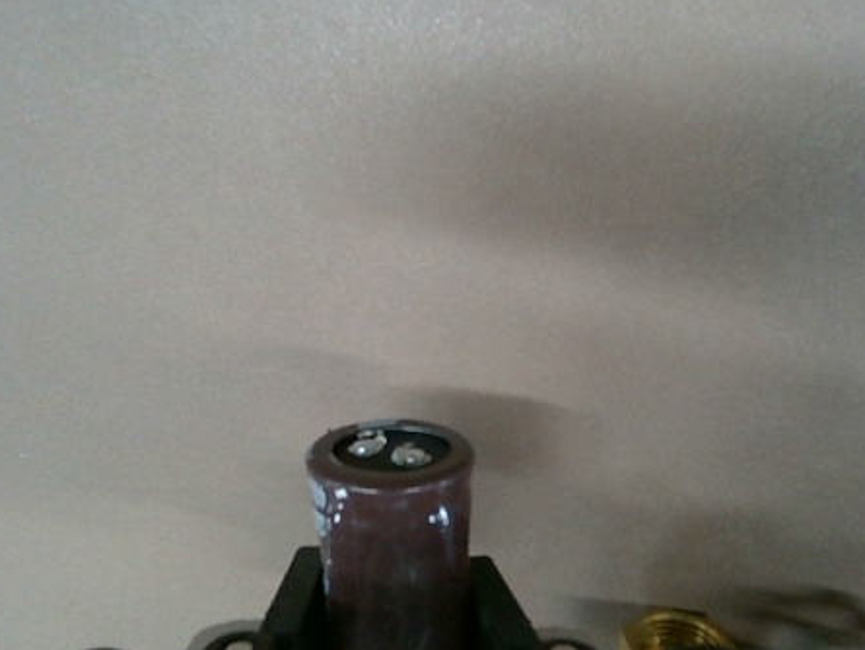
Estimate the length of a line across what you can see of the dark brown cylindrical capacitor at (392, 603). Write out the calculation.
Actual span ≈ 2.4 cm
Edge pixels: (327, 603), (465, 603)
Span in the image = 465 - 327 = 138 px
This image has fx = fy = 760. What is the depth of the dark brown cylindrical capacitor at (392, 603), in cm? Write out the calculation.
Distance = focal length · actual span / span in the image = 760 · 2.4 / 138 = 13.2 cm
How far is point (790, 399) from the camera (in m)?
0.16
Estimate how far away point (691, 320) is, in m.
0.16
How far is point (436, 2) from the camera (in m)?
0.15
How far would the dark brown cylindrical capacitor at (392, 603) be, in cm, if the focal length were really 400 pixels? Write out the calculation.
Distance = focal length · actual span / span in the image = 400 · 2.4 / 138 = 7.0 cm
